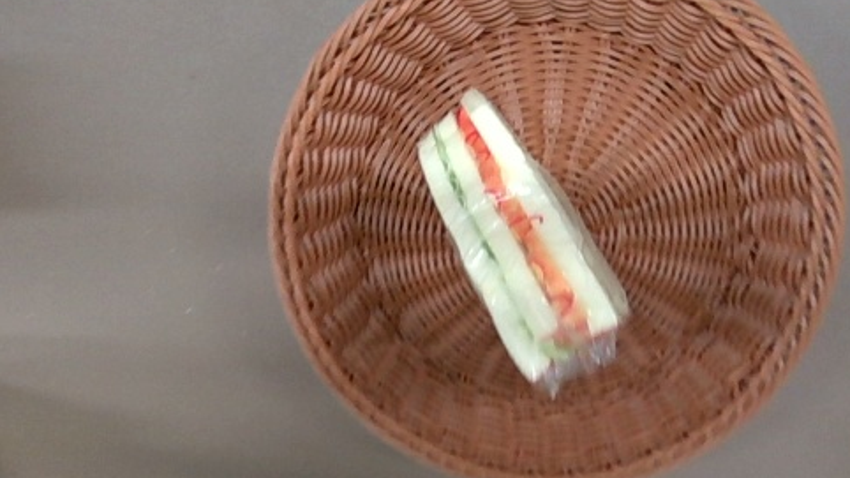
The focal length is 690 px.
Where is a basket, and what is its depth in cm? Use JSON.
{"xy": [656, 90], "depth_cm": 36.1}
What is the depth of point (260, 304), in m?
0.42
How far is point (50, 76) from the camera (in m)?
0.38
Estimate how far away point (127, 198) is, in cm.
40.4
